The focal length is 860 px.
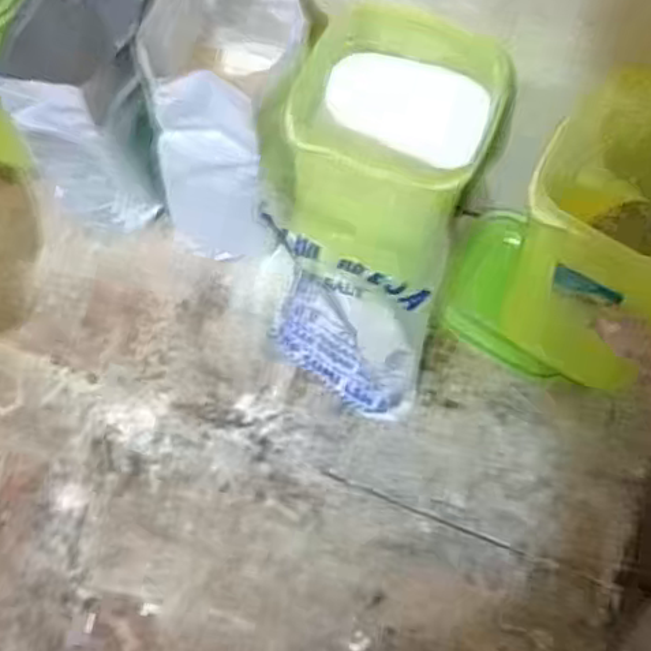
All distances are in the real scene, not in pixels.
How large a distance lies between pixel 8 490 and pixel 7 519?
16mm

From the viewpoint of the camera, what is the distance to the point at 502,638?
1.531ft

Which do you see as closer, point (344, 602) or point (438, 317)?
point (344, 602)

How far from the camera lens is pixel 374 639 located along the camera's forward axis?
1.517ft

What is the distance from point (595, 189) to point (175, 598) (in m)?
0.32

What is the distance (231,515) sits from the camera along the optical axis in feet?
1.58

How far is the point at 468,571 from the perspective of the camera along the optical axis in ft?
1.57

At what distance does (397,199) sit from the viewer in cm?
46.8

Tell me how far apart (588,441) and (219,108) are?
0.28 metres

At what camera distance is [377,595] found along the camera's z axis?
1.547 feet

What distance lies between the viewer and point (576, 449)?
50.8cm

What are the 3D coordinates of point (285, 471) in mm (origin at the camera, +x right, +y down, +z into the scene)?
(-23, 83, 493)

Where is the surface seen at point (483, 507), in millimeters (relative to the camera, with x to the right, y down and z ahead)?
(89, 102, 491)

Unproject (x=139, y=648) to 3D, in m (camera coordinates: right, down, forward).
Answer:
(-0.097, 0.168, 0.453)

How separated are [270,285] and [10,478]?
18.9cm

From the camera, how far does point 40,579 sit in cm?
46.3

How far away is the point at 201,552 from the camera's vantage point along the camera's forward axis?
473 millimetres

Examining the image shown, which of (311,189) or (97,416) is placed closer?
(311,189)

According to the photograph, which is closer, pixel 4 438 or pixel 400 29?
pixel 400 29

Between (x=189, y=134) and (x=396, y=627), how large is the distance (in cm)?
28.2

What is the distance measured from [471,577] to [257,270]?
0.716ft
